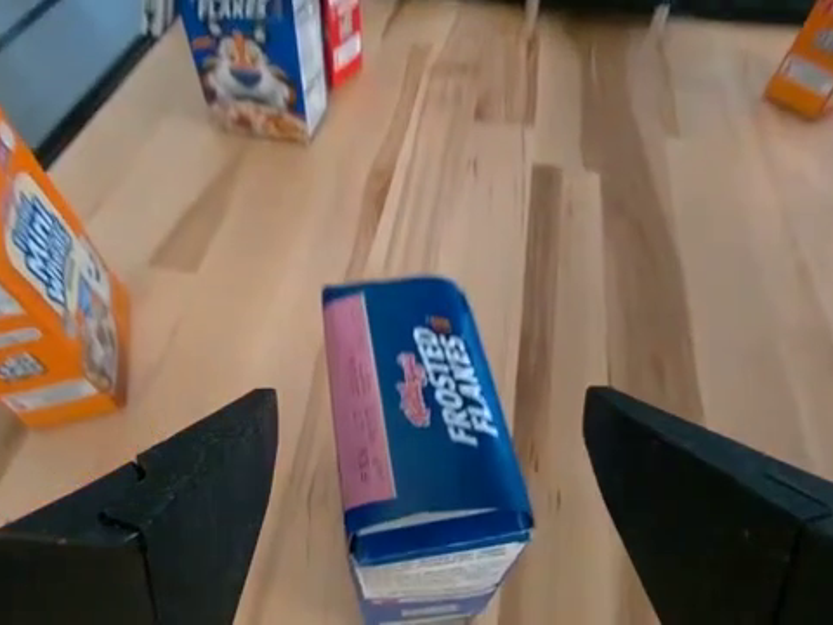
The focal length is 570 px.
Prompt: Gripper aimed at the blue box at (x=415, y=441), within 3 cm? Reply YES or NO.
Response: YES

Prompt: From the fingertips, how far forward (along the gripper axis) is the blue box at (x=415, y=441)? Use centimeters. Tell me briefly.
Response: Around 1 cm forward.

